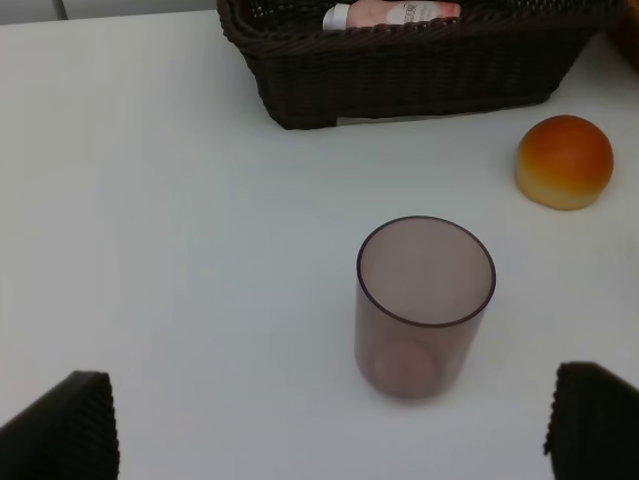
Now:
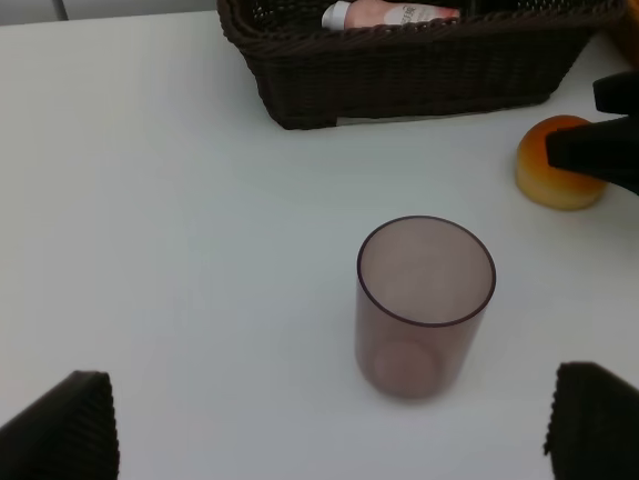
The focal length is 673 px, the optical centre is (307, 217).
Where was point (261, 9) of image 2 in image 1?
[261, 8]
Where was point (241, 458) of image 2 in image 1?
[240, 458]
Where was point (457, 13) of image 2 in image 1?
[457, 13]
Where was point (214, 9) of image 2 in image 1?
[214, 8]
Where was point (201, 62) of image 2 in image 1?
[201, 62]
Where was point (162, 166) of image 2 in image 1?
[162, 165]
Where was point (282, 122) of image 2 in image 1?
[282, 122]
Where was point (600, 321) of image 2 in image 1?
[601, 321]
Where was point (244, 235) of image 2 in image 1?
[244, 235]
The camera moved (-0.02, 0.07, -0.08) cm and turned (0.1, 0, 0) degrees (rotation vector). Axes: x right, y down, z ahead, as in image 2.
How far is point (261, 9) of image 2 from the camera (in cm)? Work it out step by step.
Match in image 1: (261, 8)
Lens distortion: small
With the camera's turn undone = (261, 8) rotated by (-0.1, 0, 0) degrees = (261, 9)
Disparity in x = 261 - 261 = 0 px, too small to triangulate
Depth by eye ≈ 61.0 cm
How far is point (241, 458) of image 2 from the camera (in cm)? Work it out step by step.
Match in image 1: (240, 458)
Lens distortion: small
With the camera's turn undone = (240, 458) rotated by (-0.1, 0, 0) degrees = (240, 459)
Disparity in x = 240 - 241 = -1 px, too small to triangulate
Depth by eye ≈ 37.0 cm
